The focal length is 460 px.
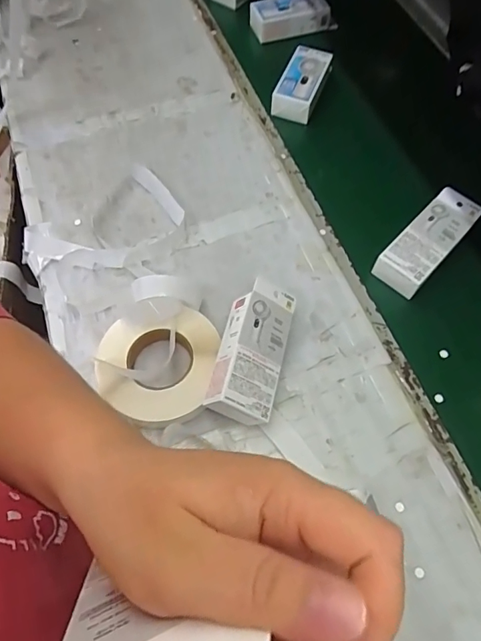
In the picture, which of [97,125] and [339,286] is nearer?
[339,286]

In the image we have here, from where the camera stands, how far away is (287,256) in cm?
68.5

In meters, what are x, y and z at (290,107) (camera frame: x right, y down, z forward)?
(0.089, -0.376, 0.816)

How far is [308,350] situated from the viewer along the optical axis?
0.614m

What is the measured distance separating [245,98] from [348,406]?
0.601 meters

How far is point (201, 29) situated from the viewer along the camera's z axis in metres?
0.962

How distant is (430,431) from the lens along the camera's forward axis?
22.53 inches

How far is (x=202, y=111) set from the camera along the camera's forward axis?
2.695 feet

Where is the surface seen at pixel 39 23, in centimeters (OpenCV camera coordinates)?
(-41.9, -62.0, 96.4)

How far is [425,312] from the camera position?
2.185ft

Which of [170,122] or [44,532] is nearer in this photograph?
[44,532]

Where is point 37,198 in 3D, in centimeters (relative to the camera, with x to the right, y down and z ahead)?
(-32.5, -19.5, 73.9)

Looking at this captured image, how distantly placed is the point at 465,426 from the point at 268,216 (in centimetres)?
40.4

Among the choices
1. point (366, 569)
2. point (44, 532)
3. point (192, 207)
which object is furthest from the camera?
point (192, 207)

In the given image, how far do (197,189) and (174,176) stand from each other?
0.161 feet

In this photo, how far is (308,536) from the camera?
0.146 meters

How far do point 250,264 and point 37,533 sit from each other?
0.510 m

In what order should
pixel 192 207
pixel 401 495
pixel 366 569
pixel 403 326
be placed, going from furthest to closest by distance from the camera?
pixel 192 207 → pixel 403 326 → pixel 401 495 → pixel 366 569

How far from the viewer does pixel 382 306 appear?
666mm

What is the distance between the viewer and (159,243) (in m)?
0.688

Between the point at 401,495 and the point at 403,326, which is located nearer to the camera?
the point at 401,495

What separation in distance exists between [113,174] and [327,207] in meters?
0.354

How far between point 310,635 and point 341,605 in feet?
0.039
